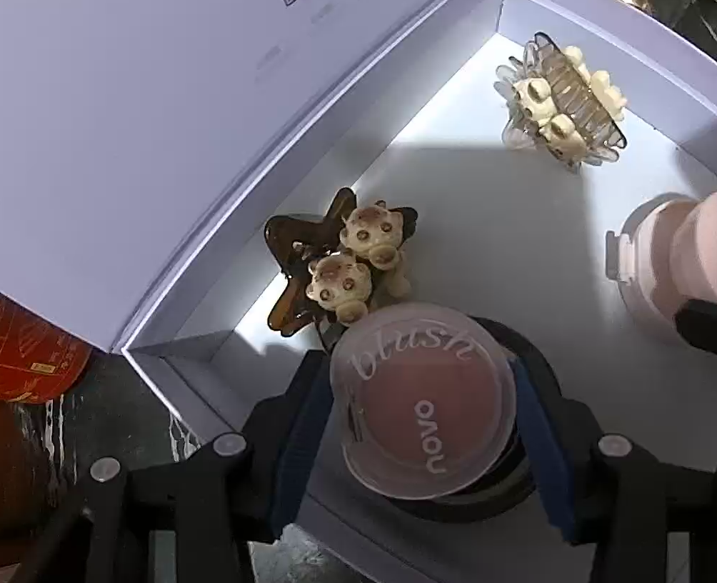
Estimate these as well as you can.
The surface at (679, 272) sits 12 centimetres from the camera.
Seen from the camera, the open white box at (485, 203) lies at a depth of 17 centimetres.
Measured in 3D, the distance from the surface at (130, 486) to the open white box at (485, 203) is 16 centimetres.
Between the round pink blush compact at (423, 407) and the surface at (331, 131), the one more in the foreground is the round pink blush compact at (423, 407).
